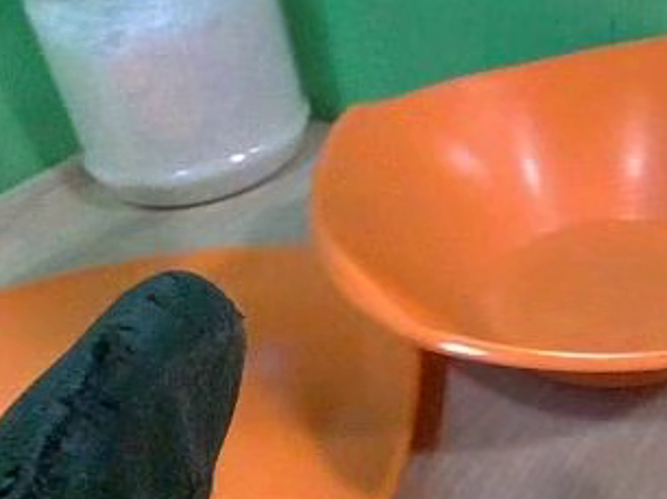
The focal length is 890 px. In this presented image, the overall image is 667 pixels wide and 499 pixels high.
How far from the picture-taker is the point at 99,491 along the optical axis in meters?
0.070

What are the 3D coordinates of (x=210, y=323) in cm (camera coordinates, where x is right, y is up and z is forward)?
(-1.2, -0.8, 9.4)

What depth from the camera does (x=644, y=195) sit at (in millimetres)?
320

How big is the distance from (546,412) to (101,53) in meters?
0.248

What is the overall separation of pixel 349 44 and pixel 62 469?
394 mm

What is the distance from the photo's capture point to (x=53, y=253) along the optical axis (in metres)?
0.412

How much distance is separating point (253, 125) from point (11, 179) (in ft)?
0.421

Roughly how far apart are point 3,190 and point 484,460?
30.0 cm

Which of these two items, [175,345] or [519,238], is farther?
[519,238]

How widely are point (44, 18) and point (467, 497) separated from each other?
0.927 ft

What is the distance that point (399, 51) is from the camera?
426 mm

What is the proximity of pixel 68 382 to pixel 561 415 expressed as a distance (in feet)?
0.667

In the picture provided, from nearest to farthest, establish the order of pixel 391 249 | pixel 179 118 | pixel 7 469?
pixel 7 469 → pixel 391 249 → pixel 179 118

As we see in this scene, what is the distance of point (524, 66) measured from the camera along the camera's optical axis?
337mm

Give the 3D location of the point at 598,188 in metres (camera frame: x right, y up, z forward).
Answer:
(0.101, 0.024, 0.326)

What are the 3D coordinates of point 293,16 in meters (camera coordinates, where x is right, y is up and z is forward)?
(-0.019, 0.118, 0.453)

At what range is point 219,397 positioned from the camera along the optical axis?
9.5 cm

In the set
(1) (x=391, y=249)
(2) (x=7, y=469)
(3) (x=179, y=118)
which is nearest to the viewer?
(2) (x=7, y=469)

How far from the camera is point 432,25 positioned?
16.01 inches

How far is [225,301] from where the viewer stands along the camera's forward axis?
9.9 cm

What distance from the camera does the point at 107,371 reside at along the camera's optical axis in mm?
79

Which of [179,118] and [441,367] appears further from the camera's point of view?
[179,118]

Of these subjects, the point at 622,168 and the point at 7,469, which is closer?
the point at 7,469
